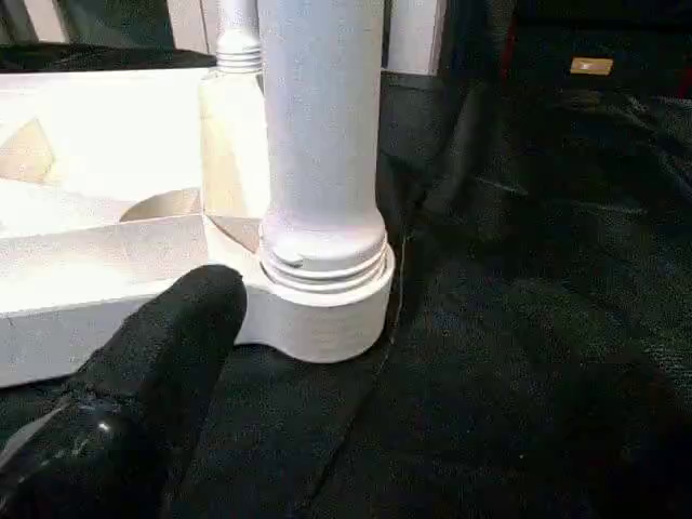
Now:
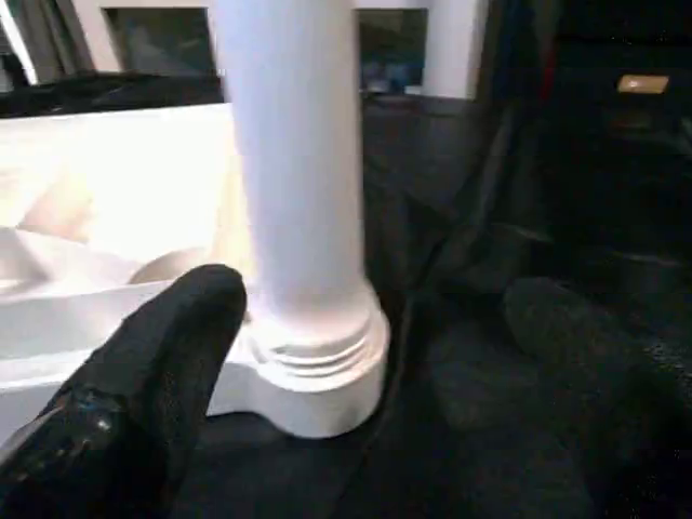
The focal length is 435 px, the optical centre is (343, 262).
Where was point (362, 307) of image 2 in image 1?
[374, 224]
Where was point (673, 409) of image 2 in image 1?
on the gripper
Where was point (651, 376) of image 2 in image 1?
on the gripper
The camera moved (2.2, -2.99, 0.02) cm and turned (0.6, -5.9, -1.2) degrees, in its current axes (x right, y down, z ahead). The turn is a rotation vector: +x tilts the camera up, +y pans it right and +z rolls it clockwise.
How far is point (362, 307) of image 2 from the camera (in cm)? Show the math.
In image 1: (374, 224)
Lens distortion: small
Without the rotation = (374, 224) rotated by (-0.6, 5.9, 1.2) degrees = (420, 229)
Parallax in y = 229 − 307 = -78 px
Pixels from centre = 229 − 262 = -33 px
Depth = (focal length × move down − pixels from centre × move ahead) ÷ parallax = (435 × (-2.99) − (-33) × 0.02) ÷ (-78) = (-1300.65 − (-0.66)) ÷ (-78) = -1299.99 ÷ (-78) = 16.7 cm
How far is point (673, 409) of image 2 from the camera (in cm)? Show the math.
In image 1: it moves with the camera, so can't triangulate
Depth ≈ 6.1 cm
